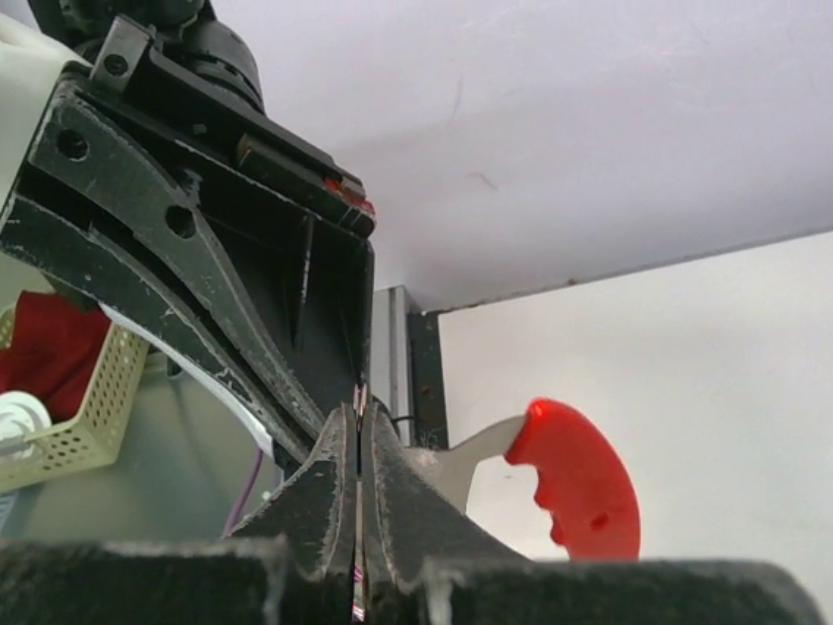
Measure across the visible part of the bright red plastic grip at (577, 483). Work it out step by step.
Real span ~ 2.5 cm
Edges: (541, 505), (619, 459)
Span in the image = sqrt((619 - 541)**2 + (505 - 459)**2) = 91 px
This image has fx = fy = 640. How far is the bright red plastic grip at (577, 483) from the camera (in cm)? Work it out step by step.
Depth = focal length * real span / span in the image = 640 * 2.5 / 91 = 17.6 cm
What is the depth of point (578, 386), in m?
0.595
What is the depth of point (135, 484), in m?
0.675
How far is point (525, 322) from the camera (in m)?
0.677
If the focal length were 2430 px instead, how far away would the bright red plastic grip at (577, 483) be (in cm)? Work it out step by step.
Depth = focal length * real span / span in the image = 2430 * 2.5 / 91 = 66.8 cm
